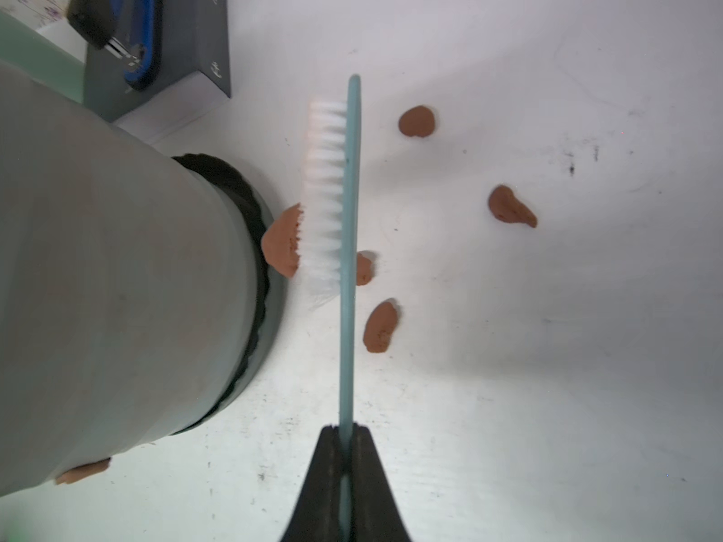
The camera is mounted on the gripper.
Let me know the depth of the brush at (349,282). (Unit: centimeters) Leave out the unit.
9.1

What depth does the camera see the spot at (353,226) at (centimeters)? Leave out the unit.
9.0

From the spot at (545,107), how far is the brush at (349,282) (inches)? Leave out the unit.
7.1

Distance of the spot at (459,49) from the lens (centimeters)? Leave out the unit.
21.7

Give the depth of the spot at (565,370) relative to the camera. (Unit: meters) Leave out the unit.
0.170

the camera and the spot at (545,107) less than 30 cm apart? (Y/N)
Y.

